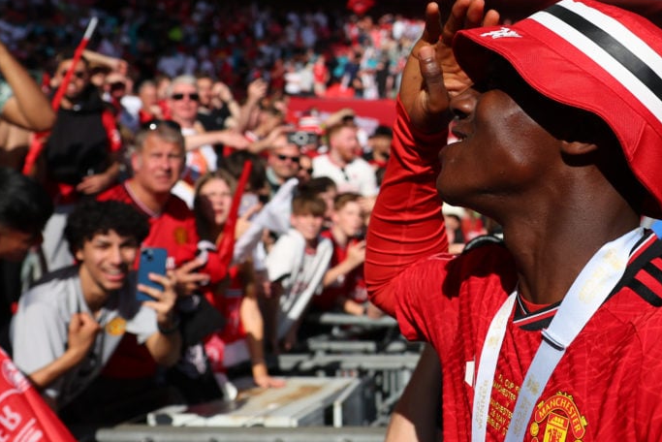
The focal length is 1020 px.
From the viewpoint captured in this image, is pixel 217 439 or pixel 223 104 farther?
pixel 223 104

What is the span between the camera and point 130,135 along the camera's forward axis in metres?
6.29

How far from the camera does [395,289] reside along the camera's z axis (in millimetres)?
2160

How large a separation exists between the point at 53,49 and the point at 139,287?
15311 mm

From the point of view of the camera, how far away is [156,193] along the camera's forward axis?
5.04 metres

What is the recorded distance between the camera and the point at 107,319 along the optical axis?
4.08 m

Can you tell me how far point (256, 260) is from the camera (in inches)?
229

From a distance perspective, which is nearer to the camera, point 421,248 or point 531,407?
point 531,407

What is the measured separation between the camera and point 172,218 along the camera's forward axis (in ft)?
16.9

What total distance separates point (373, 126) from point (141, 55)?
10342mm

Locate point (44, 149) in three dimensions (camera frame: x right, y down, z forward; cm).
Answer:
(-148, -37, 522)

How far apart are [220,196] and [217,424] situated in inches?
66.4

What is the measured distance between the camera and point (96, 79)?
5.86m

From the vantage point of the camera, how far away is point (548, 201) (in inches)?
67.3

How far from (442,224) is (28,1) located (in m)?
21.3

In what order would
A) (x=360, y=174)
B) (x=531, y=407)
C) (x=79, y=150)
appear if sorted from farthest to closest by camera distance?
(x=360, y=174)
(x=79, y=150)
(x=531, y=407)

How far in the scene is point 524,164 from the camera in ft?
5.52

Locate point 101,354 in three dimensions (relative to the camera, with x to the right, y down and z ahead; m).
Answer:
(-0.91, 0.53, 4.02)

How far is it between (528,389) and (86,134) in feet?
13.6

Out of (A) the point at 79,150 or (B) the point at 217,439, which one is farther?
(A) the point at 79,150

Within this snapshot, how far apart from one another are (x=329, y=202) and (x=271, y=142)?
2.14 ft

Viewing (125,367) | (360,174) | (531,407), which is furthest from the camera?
(360,174)

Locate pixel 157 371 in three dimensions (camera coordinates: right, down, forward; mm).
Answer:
(-788, 684, 4635)
